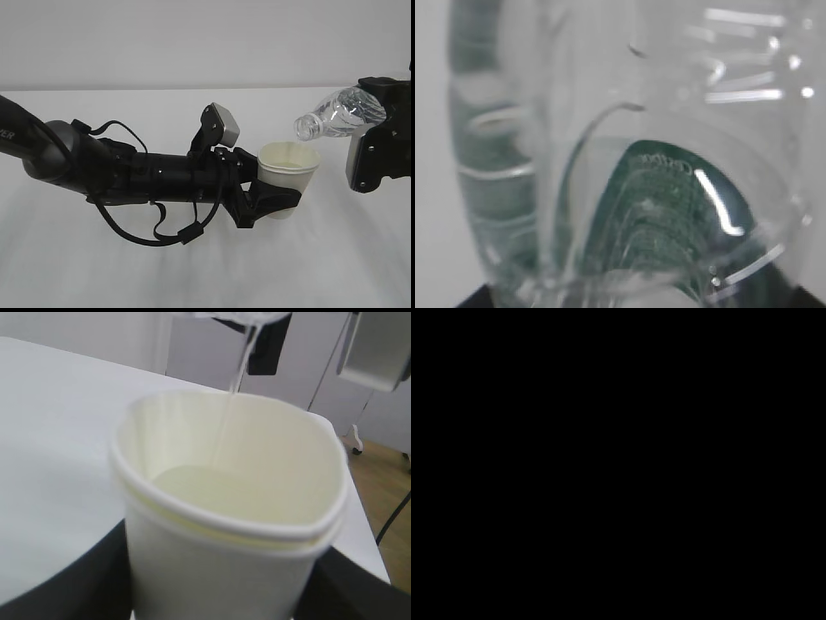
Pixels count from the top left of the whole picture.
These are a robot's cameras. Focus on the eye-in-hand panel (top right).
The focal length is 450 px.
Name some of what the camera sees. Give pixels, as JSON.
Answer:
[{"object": "clear ribbed bottle", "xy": [637, 182]}]

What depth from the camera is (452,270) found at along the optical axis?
0.386 meters

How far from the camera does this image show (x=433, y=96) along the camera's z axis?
0.337 m

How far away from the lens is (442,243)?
36.8 centimetres

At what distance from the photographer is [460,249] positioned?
396 millimetres

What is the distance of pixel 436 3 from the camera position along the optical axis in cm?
32.8

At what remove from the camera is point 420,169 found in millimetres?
330
